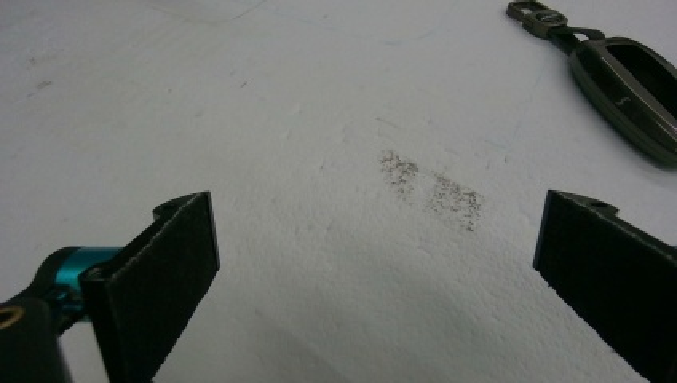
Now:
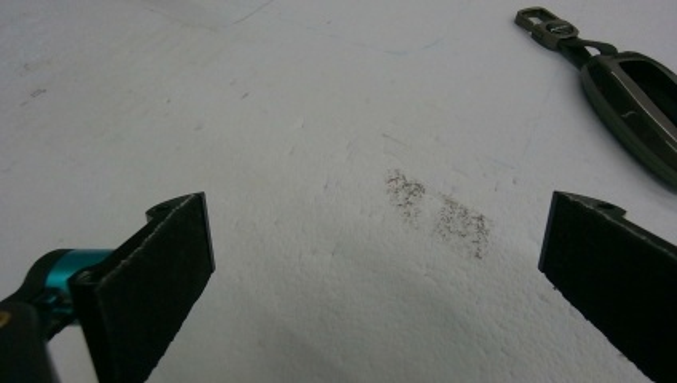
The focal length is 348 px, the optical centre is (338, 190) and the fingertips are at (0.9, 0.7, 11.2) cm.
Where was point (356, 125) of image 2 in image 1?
[352, 110]
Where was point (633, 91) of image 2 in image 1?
[620, 73]
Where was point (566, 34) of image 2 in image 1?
[555, 22]
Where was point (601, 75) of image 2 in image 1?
[589, 60]
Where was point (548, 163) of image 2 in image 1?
[538, 142]
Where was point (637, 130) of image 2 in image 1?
[626, 110]
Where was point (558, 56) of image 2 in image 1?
[548, 43]
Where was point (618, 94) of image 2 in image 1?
[607, 78]
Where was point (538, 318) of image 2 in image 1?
[529, 286]
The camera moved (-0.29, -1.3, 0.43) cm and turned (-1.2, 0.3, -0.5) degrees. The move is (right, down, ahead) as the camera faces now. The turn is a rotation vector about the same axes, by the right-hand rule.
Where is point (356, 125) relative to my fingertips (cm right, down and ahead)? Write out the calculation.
Same point in image 1: (352, 110)
Lens distortion: small
Corrected for the turn = (352, 110) rotated by (1.2, -0.3, 0.5) degrees = (351, 102)
Parallax in y = 102 − 125 = -23 px
Pixels from centre = 102 − 190 = -88 px
Depth = (focal length × move down − pixels from centre × move ahead) ÷ parallax = (348 × (-1.3) − (-88) × 0.43) ÷ (-23) = (-452.4 − (-37.84)) ÷ (-23) = -414.56 ÷ (-23) = 18.0 cm
Right of the camera = (x − centre x) × depth ÷ focal length = (356 − 338) × 18.0 ÷ 348 = 0.9 cm
Down from the camera = (y − centre y) × depth ÷ focal length = (125 − 190) × 18.0 ÷ 348 = -3.4 cm
Offset = (right, down, depth) − fingertips = (0.9, -3.4, 18.0) − (0.9, 0.7, 11.2) = (0.0, -4.1, 6.8) cm
Between the fingers? no
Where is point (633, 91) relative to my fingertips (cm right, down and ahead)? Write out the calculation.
Same point in image 1: (620, 73)
Lens distortion: small
Corrected for the turn = (620, 73) rotated by (1.2, -0.3, 0.5) degrees = (620, 68)
Parallax in y = 68 − 91 = -23 px
Pixels from centre = 68 − 190 = -122 px
Depth = (focal length × move down − pixels from centre × move ahead) ÷ parallax = (348 × (-1.3) − (-122) × 0.43) ÷ (-23) = (-452.4 − (-52.46)) ÷ (-23) = -399.94 ÷ (-23) = 17.4 cm
Right of the camera ≈ 14.9 cm
Down from the camera ≈ -5.0 cm
Offset = (right, down, depth) − fingertips = (14.9, -5.0, 17.4) − (0.9, 0.7, 11.2) = (14.0, -5.7, 6.2) cm
Between the fingers? no
